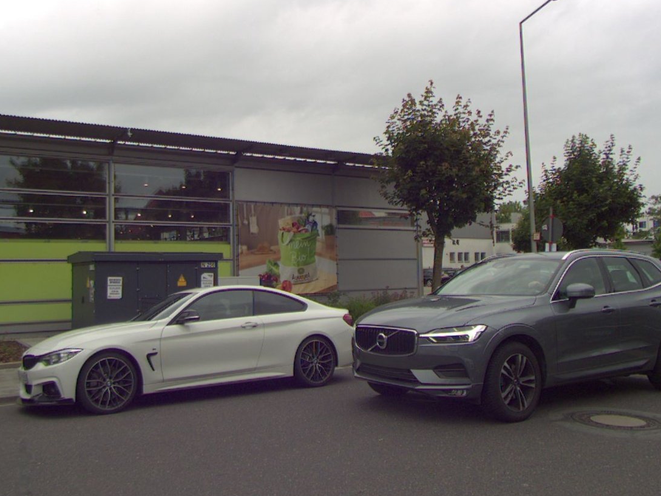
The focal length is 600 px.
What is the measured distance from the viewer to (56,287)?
14.6m

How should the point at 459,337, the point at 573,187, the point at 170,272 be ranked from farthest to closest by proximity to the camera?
the point at 573,187 > the point at 170,272 > the point at 459,337

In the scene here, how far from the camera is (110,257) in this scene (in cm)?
1189

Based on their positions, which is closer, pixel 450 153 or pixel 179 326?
pixel 179 326

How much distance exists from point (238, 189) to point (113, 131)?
4238 millimetres

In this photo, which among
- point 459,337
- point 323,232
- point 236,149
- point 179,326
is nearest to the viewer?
point 459,337

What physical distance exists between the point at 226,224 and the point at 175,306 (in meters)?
10.6

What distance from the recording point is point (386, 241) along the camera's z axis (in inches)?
845

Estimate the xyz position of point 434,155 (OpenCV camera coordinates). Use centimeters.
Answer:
(292, -255, 1754)

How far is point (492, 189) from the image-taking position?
740 inches

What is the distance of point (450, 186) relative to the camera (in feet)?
55.4

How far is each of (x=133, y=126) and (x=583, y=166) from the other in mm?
18263

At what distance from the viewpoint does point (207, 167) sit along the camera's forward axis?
19.9m

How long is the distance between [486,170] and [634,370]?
33.2ft

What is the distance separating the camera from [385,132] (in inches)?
695

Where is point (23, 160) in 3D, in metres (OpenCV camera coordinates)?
(-8.02, -2.19, 14.72)

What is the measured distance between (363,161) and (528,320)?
14887 millimetres

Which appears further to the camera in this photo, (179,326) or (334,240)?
(334,240)

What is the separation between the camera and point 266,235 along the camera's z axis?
18334mm

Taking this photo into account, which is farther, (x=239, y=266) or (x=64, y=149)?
(x=239, y=266)

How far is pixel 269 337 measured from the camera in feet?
25.3

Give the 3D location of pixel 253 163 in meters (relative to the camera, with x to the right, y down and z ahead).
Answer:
(-2.41, -2.52, 18.31)

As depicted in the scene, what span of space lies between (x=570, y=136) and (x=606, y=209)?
3.16 m
